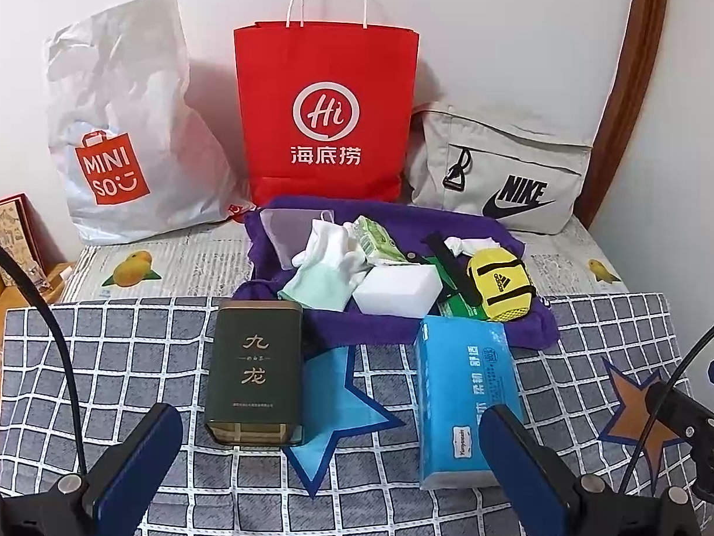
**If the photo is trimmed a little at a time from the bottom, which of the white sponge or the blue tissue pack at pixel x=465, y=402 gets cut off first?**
The blue tissue pack.

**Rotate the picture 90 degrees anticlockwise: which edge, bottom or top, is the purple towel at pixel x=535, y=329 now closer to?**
Top.

